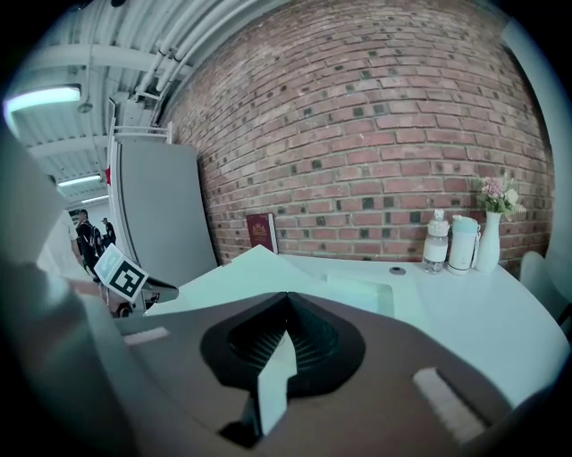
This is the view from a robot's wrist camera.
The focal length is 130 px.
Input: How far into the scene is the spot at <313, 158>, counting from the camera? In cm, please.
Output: 50.8
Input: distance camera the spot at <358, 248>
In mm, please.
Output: 506
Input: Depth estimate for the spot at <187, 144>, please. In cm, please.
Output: 91.9
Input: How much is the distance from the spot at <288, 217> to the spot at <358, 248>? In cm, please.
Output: 33.6
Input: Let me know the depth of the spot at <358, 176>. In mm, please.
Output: 445
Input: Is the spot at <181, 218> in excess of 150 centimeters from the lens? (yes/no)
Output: No.
